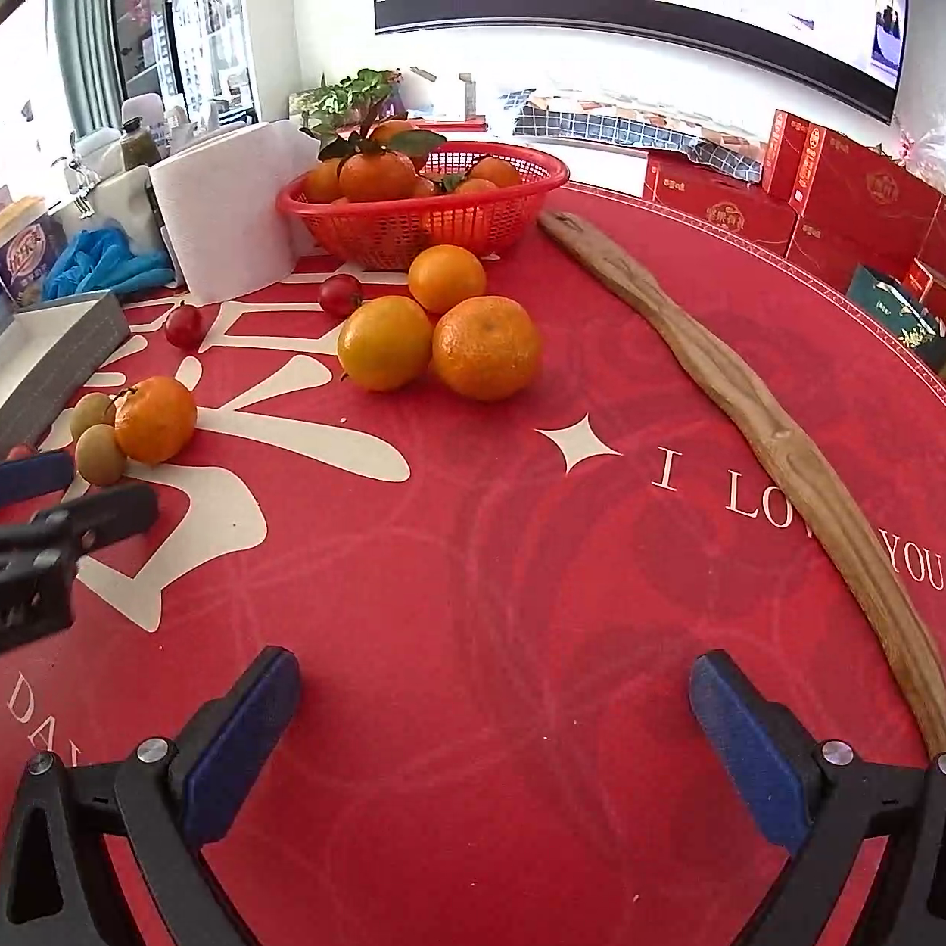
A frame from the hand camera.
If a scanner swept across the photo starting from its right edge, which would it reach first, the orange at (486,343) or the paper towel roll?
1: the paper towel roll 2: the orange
2
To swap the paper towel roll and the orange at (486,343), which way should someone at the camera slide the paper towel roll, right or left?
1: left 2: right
2
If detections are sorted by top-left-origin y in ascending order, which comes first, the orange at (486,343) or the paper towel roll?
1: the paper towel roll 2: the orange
1
